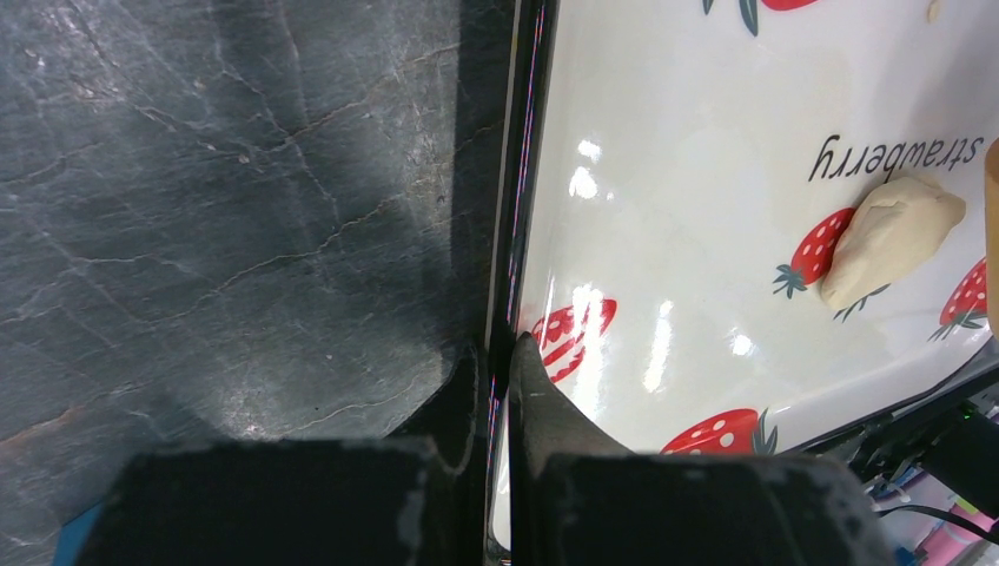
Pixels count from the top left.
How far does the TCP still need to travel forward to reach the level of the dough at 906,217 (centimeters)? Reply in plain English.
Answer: Along the gripper's pointing direction, the dough at 906,217 lies ahead of the fingertips by 6.1 cm.
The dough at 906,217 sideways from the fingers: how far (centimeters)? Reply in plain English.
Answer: The side-to-side move that centers the gripper on the dough at 906,217 is 15.4 cm right.
